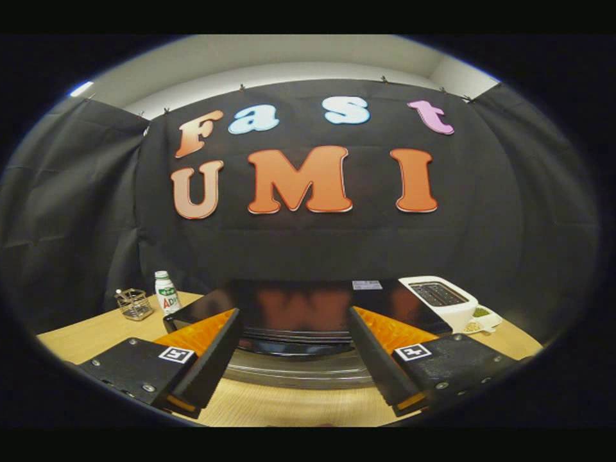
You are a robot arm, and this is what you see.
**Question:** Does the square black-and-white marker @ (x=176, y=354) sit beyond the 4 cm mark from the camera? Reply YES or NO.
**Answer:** YES

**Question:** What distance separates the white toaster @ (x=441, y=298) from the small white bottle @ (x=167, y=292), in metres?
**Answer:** 0.646 m

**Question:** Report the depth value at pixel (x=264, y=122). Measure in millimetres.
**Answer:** 735 mm

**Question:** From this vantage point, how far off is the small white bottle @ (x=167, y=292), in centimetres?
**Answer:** 44.2 cm

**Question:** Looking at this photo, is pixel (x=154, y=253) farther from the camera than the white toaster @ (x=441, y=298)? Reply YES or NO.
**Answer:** YES

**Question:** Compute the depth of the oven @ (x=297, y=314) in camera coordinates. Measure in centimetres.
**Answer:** 24.7 cm

